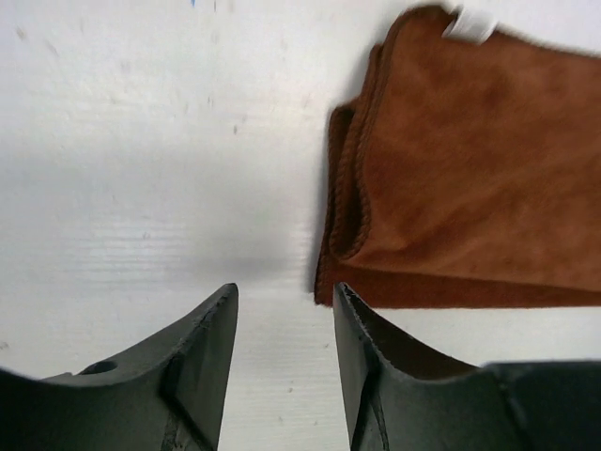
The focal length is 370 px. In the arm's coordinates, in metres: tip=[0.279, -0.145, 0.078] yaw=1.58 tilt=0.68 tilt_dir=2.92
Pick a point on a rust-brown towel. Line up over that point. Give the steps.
Rust-brown towel: at (464, 190)
Going straight down, the gripper lands at: (270, 252)
Error right in the image: about 0.114 m
Error up in the image: about 0.036 m
Image right, in the arm's axes = (cos(yaw), sin(yaw)) = (cos(1.58), sin(1.58)) = (-0.009, 1.000)
Image up, in the arm's axes = (-sin(yaw), cos(yaw)) = (-1.000, -0.009)
Move = error right * image right + error up * image up = 0.114 * (-0.009, 1.000) + 0.036 * (-1.000, -0.009) = (-0.037, 0.114) m
Target = tip + move = (0.279, -0.145) + (-0.037, 0.114) = (0.242, -0.031) m
Length of the move = sqrt((-0.037)^2 + 0.114^2) = 0.120 m
Lined up already (within 0.02 m)? 0.120 >= 0.02, so no
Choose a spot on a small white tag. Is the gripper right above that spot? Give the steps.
Small white tag: at (474, 25)
Going straight down, the gripper lands at: (270, 252)
Error right in the image: about 0.106 m
Error up in the image: about 0.122 m
Image right, in the arm's axes = (cos(yaw), sin(yaw)) = (cos(1.58), sin(1.58)) = (-0.009, 1.000)
Image up, in the arm's axes = (-sin(yaw), cos(yaw)) = (-1.000, -0.009)
Move = error right * image right + error up * image up = 0.106 * (-0.009, 1.000) + 0.122 * (-1.000, -0.009) = (-0.123, 0.105) m
Target = tip + move = (0.279, -0.145) + (-0.123, 0.105) = (0.156, -0.040) m
Length of the move = sqrt((-0.123)^2 + 0.105^2) = 0.162 m
Lined up (within 0.02 m)? 0.162 >= 0.02, so no
